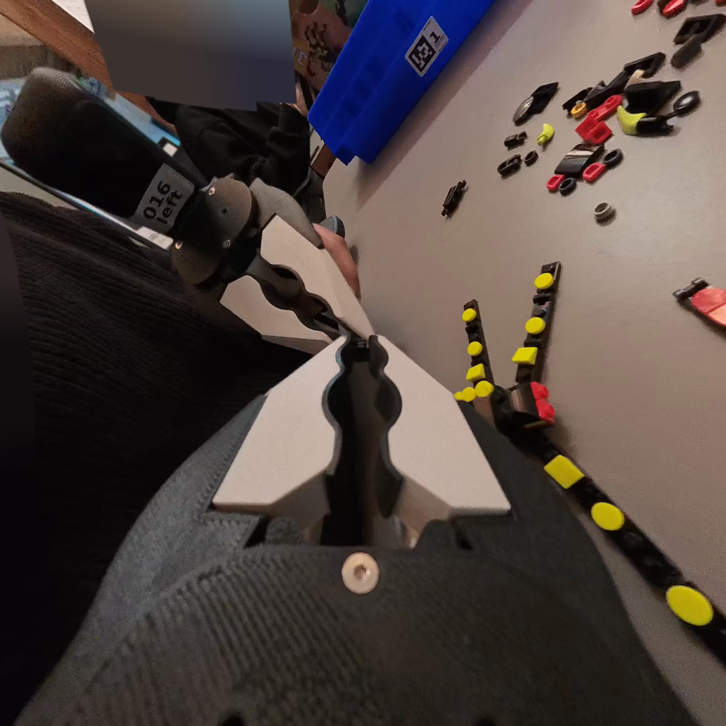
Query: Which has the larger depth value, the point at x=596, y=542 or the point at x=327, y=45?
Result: The point at x=327, y=45.
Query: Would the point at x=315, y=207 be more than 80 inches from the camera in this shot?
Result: No.
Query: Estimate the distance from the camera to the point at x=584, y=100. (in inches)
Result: About 6.6 inches.
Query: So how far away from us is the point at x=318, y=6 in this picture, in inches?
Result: About 14.7 inches.
